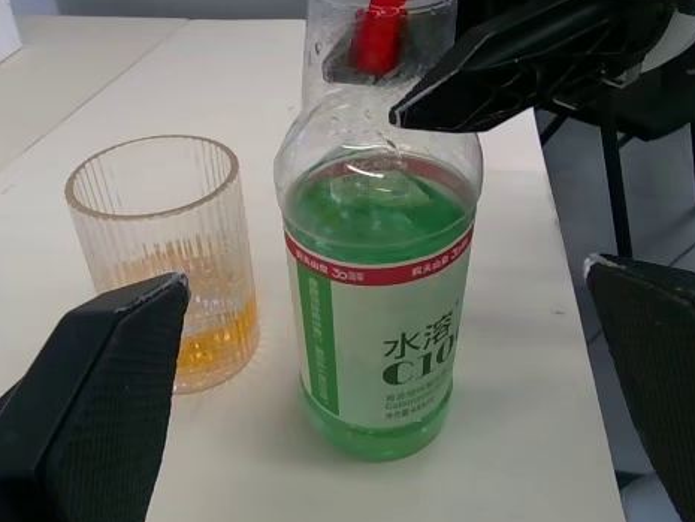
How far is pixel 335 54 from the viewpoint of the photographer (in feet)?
0.49

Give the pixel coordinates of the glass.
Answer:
(211,298)

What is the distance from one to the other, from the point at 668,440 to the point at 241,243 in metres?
0.20

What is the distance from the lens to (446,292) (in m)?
0.20

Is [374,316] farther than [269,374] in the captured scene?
No

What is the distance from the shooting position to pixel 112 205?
0.834ft

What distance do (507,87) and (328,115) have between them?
0.05 metres

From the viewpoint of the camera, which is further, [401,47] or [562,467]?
[562,467]

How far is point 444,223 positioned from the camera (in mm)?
176

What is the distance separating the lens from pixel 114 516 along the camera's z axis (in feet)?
0.23

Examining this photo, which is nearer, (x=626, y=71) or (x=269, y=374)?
(x=626, y=71)

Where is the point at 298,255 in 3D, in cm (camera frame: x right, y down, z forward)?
(-1.6, -0.2, 18.9)

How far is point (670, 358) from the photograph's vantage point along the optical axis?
7.9 cm

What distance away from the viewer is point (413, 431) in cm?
23.2

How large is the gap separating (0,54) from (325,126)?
58.5 cm

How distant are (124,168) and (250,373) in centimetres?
10.9

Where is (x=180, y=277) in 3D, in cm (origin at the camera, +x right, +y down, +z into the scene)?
(-3.0, 0.3, 10.4)

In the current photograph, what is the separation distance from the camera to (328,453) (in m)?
0.24
